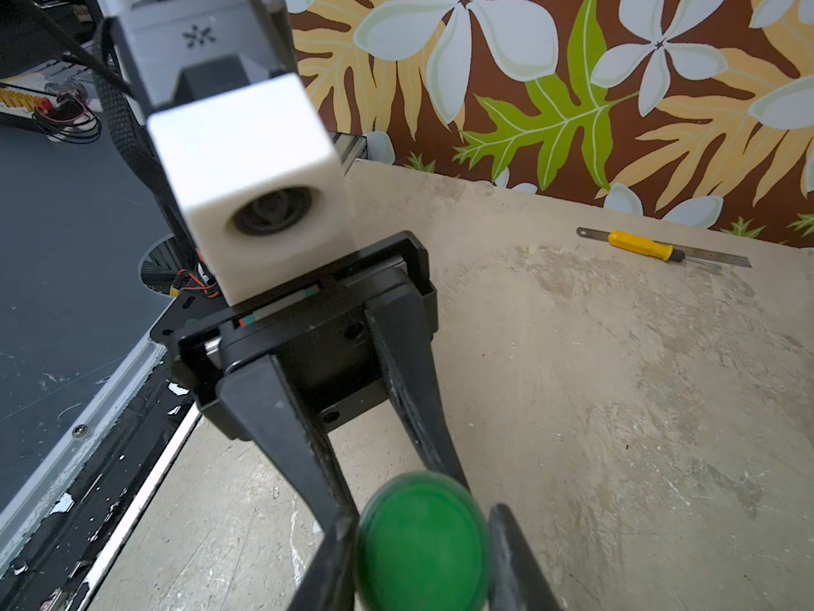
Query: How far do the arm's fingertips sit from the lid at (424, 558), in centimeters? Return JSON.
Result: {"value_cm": 0.8}
